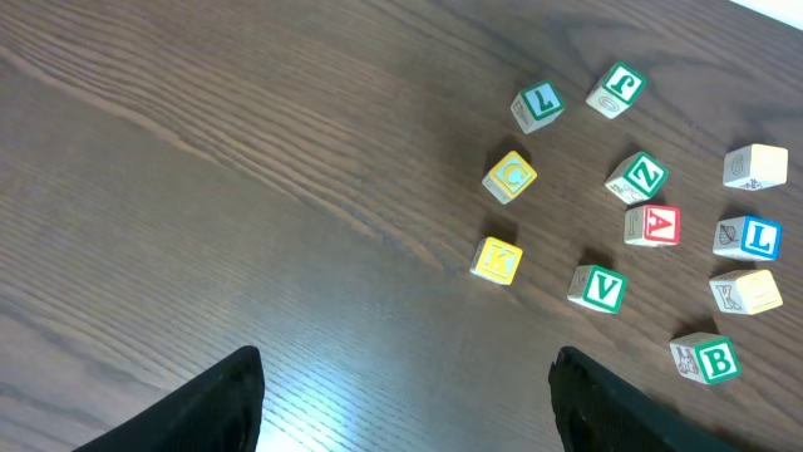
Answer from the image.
* **the yellow cube near [743, 288] L-R distance from jaws (meters):** right by 0.271
* **fingertip-to-yellow-faced cube near [497, 258] lateral offset (meters):** right by 0.073
* **the yellow cube near [743, 288] approach depth from fingertips (meters):** 0.198
* **range to the yellow-faced cube near [497, 258] (meters):** 0.323
